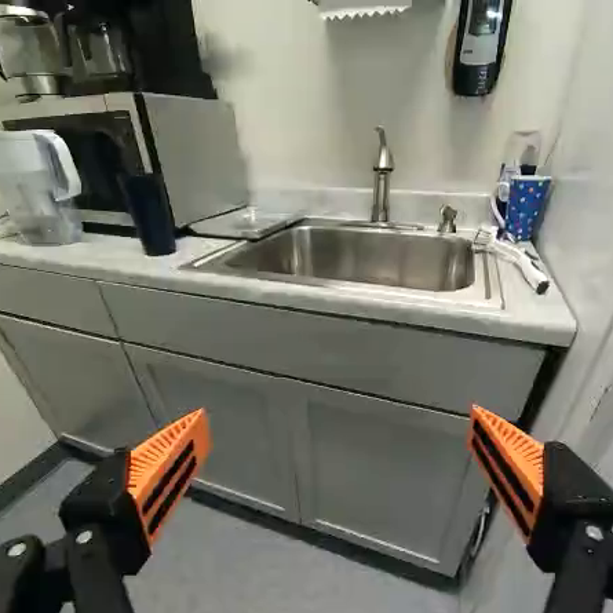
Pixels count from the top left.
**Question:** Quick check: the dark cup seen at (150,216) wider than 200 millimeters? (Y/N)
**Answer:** N

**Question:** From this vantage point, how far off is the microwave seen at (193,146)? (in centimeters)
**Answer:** 87.0 centimeters from the camera.

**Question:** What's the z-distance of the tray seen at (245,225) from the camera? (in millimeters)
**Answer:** I'd say 935 millimeters.

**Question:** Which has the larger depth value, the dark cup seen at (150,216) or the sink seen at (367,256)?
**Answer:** Probably the sink.

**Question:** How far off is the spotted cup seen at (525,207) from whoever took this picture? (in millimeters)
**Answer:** It's about 752 millimeters away.

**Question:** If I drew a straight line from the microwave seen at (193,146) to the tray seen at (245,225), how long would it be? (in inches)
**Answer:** Roughly 9.2 inches in a straight line.

